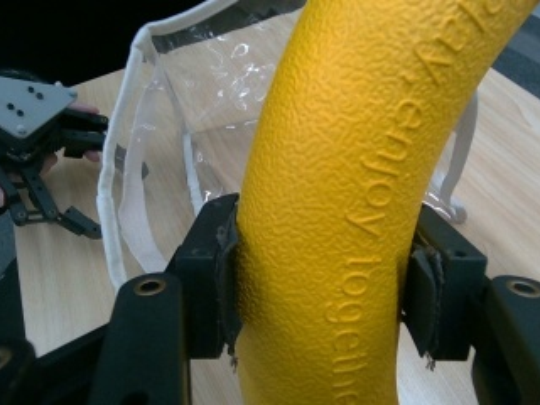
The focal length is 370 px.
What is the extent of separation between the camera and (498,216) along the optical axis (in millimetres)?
344

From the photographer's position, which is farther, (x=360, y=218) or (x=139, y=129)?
(x=139, y=129)

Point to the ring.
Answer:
[348, 169]

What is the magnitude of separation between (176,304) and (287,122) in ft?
0.13

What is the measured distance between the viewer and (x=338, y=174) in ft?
0.23

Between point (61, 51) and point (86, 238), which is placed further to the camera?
point (61, 51)

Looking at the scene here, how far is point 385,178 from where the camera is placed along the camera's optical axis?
2.71 inches

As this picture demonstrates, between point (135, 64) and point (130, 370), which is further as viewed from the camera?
point (135, 64)

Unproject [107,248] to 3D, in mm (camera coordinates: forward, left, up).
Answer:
(215, 94, -27)

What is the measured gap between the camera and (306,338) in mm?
77

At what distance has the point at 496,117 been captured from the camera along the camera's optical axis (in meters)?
0.42

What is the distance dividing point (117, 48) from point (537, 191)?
4.106ft

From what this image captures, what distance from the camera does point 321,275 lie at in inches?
2.89

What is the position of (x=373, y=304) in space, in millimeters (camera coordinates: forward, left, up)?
(75, -22, -21)

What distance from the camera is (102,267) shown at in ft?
1.16

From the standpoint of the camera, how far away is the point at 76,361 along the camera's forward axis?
6.4 centimetres

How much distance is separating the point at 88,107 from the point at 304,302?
0.35 meters

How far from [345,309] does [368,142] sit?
0.03 metres
